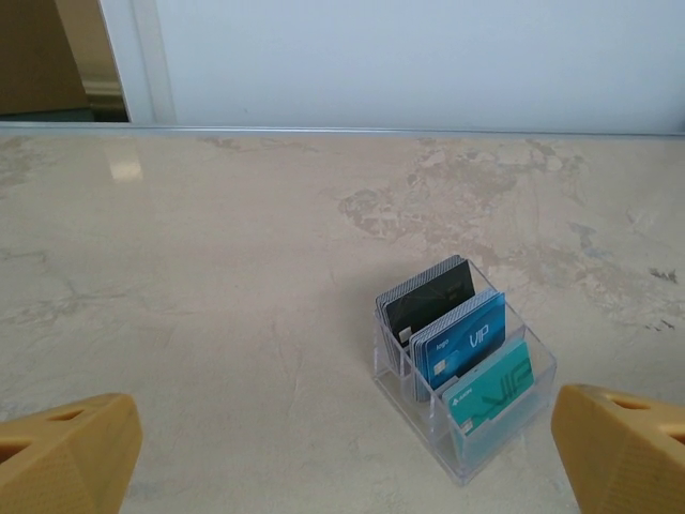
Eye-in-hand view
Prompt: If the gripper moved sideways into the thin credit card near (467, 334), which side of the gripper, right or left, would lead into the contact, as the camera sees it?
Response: Right

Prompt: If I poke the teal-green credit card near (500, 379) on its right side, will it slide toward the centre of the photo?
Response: Yes

